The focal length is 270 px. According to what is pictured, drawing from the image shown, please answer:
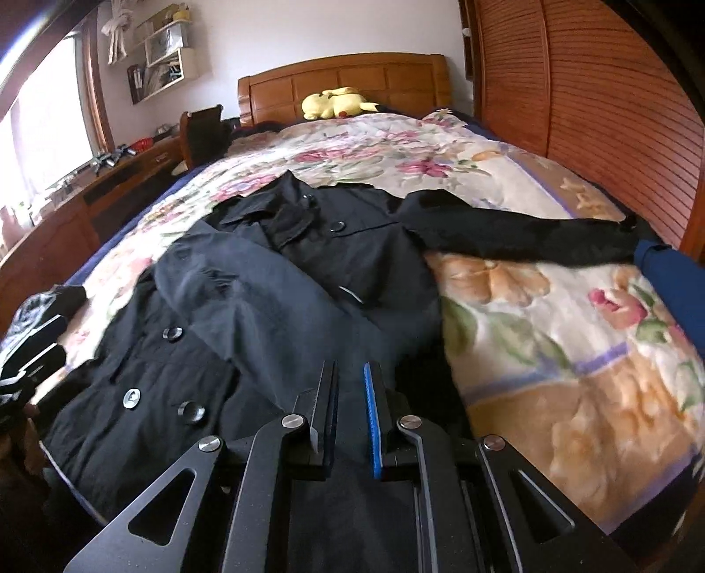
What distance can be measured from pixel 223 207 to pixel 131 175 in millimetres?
1280

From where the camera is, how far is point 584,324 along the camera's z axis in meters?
0.228

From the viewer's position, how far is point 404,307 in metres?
0.277

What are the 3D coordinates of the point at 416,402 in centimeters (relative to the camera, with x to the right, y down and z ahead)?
(5.0, 7.7, 19.1)

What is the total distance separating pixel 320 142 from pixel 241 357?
1189 mm

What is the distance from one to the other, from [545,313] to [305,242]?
351mm

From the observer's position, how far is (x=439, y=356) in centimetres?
23.0

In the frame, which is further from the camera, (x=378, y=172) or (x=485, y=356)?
(x=378, y=172)

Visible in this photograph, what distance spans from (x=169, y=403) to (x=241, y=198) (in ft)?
1.617

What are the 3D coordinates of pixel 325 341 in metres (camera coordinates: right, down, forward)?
(-0.022, 0.038, 0.246)

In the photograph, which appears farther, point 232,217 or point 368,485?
point 232,217

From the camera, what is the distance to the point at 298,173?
753 mm

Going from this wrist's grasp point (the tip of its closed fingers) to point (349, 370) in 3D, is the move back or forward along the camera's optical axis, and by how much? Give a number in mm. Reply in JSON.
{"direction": "forward", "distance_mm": 86}

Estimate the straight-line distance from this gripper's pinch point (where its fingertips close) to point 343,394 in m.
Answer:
0.077

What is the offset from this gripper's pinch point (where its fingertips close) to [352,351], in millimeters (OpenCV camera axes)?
(0, 8, 102)

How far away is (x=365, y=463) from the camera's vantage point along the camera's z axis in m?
0.154

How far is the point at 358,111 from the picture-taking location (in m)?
1.326

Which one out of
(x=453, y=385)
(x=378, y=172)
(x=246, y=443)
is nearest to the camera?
(x=246, y=443)

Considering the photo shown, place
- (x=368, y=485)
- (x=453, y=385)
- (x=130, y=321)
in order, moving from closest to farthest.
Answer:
1. (x=368, y=485)
2. (x=453, y=385)
3. (x=130, y=321)

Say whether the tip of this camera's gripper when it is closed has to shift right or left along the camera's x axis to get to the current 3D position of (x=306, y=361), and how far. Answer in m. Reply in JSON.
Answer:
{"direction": "left", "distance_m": 0.040}

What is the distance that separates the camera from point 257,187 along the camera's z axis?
700mm

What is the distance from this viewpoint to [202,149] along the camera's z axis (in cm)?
118.2

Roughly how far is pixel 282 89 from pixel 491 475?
6.777 feet

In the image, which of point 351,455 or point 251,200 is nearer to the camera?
point 351,455

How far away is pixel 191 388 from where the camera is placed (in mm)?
222

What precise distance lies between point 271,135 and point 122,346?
1.498 meters

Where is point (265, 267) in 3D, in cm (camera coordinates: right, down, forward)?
(-11.6, -4.4, 35.8)
